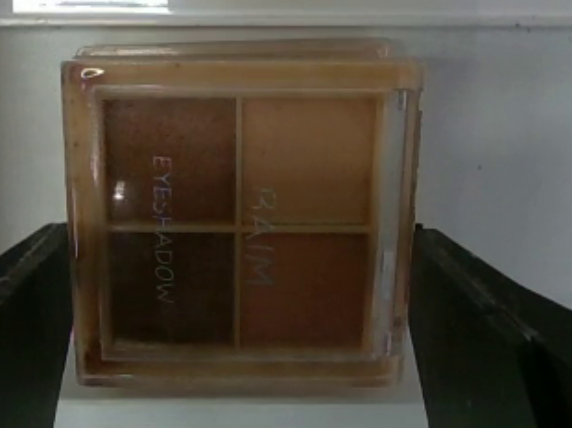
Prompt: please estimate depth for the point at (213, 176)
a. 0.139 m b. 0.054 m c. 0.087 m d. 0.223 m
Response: a

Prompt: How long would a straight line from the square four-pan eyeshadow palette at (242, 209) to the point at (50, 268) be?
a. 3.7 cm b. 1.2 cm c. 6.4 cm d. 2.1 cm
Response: a

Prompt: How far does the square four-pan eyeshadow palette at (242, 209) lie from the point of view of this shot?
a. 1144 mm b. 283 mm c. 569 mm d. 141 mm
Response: d

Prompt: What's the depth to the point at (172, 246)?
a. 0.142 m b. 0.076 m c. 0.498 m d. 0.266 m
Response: a

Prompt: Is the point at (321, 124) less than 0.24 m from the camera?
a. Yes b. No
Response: a

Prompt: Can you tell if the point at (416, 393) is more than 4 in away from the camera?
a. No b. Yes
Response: b

